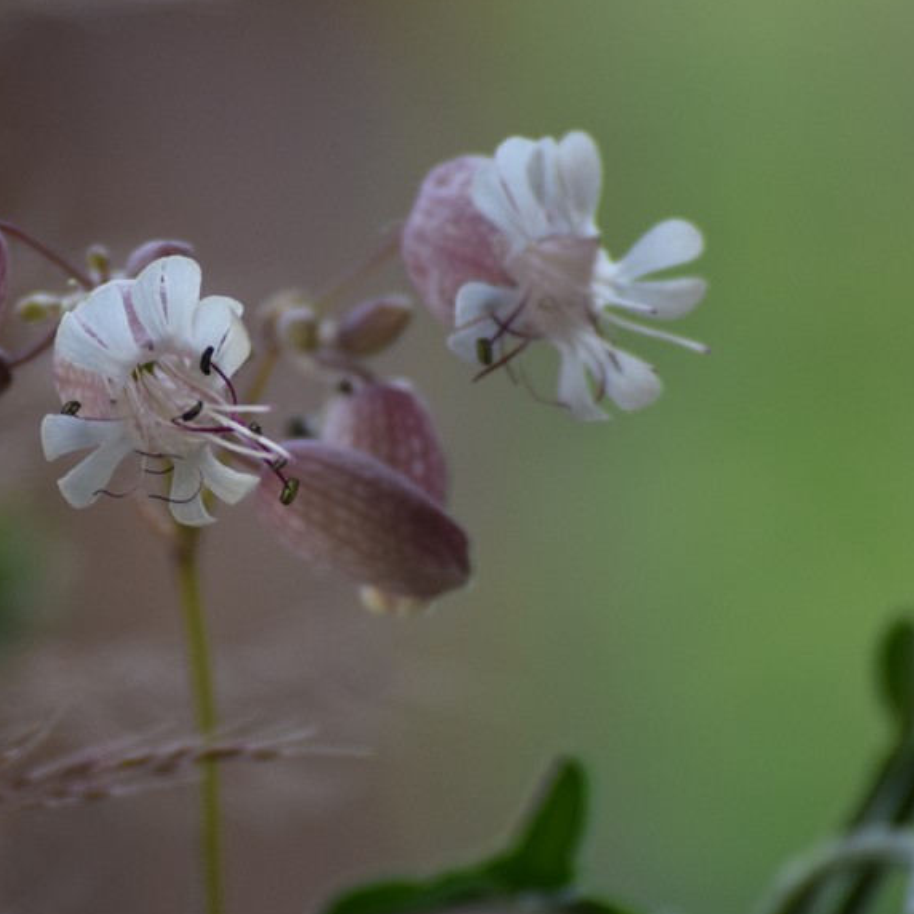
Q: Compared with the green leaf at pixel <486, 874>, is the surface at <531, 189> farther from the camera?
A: no
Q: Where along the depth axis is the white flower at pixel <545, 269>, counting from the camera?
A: 18.1 cm
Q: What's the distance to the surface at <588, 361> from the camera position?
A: 18.1 cm
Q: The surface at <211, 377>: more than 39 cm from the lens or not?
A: no
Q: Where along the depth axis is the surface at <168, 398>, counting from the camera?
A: 17.1 cm
